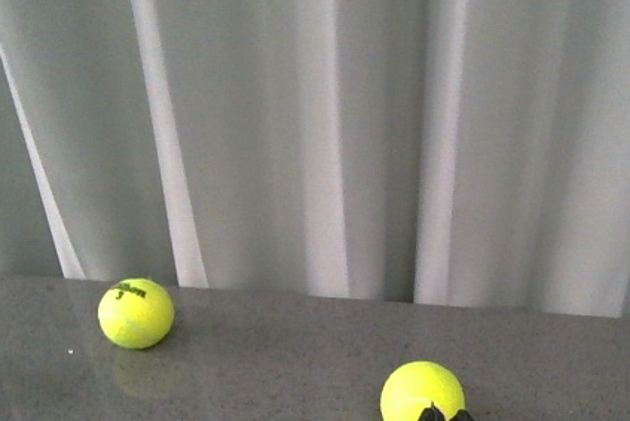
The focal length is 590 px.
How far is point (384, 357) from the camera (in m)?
0.581
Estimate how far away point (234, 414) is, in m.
0.505
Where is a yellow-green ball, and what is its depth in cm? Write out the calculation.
Location: (137, 311)
Edge pixels: (135, 278), (135, 348)
Size in the image = 348 - 278 = 70 px
Real size ~ 6.7 cm
Distance from the camera = focal length * real size / size in the image = 590 * 6.7 / 70 = 56.5 cm
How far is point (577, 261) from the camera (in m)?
0.641
